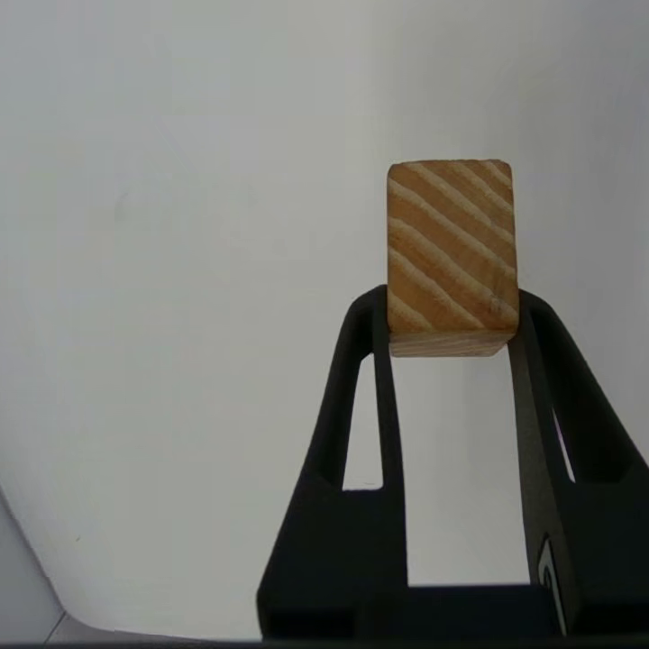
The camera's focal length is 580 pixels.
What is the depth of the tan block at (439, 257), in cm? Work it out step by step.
Actual span: about 2.4 cm
Opposite edges: (389, 258), (516, 257)
Span in the image = sqrt((516 - 389)^2 + (258 - 257)^2) = 127 px
Distance = focal length * actual span / span in the image = 580 * 2.4 / 127 = 11.0 cm
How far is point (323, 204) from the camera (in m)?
0.28
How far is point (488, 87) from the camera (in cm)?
24.0
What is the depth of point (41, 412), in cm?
36.8
